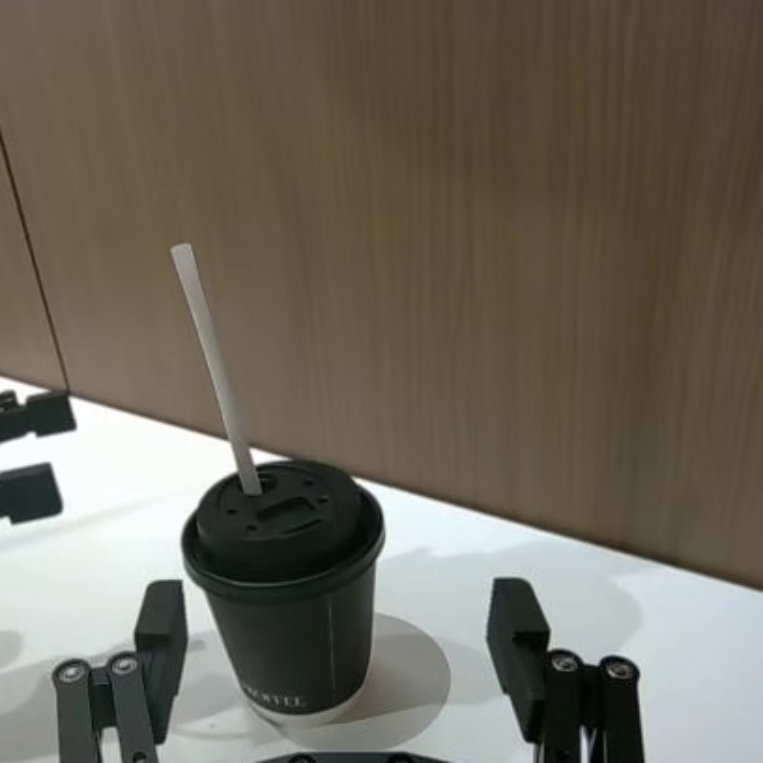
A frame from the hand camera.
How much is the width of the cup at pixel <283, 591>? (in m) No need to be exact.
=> 0.08 m wide.
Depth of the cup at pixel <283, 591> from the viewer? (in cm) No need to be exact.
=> Depth: 29 cm.
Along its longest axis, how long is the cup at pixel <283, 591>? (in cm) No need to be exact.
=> It's 12 cm long.
